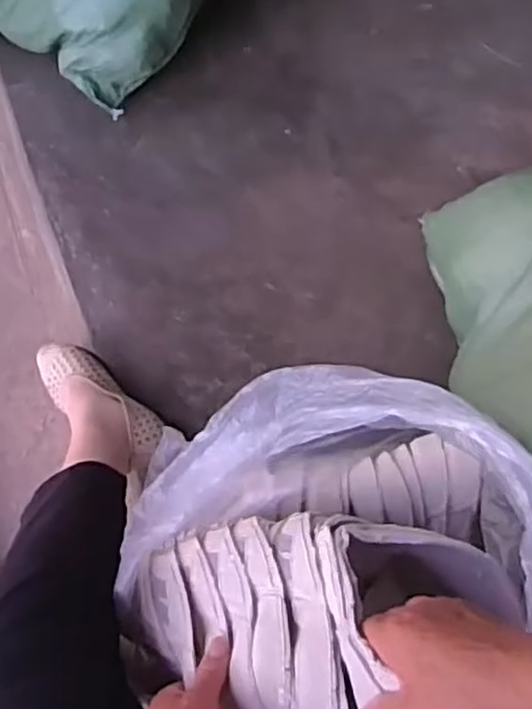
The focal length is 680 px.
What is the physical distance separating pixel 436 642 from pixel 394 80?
1193 millimetres

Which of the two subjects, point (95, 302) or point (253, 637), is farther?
point (95, 302)

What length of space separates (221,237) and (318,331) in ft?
0.780

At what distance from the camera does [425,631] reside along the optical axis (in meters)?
0.416

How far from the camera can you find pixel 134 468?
0.880m

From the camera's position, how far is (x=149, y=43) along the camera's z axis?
3.839ft

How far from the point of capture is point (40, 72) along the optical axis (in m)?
1.277

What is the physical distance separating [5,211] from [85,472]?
1.967 ft

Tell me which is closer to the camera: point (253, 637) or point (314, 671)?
point (314, 671)

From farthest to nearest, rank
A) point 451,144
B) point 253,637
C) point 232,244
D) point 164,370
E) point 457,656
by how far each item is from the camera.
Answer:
point 451,144, point 232,244, point 164,370, point 253,637, point 457,656

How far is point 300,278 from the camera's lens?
1084 mm

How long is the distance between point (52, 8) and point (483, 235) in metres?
0.818

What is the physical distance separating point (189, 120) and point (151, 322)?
472 mm

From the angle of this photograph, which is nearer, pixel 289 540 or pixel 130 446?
pixel 289 540

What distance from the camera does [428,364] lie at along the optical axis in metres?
1.054

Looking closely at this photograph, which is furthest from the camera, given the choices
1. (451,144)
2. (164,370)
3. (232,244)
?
(451,144)

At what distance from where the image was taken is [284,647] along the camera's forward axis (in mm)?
533

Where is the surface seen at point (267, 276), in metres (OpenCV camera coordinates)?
(0.003, -0.126, 1.084)

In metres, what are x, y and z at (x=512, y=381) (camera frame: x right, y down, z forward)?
(0.280, 0.029, 0.777)

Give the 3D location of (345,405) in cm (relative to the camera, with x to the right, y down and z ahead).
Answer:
(7.3, 4.5, 63.6)

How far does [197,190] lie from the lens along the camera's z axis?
1198mm

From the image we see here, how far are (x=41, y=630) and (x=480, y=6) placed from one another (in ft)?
4.868

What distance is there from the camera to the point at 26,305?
1.088 metres
